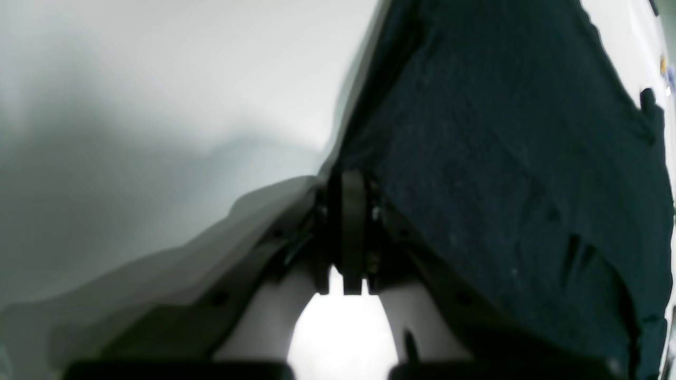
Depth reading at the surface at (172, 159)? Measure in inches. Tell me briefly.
Looking through the camera, the surface at (172, 159) is about 4.1 inches away.
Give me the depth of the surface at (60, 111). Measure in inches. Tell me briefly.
The range from the camera to the surface at (60, 111) is 3.5 inches.
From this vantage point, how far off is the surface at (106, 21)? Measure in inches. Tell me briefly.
The z-distance from the camera to the surface at (106, 21) is 3.8 inches.
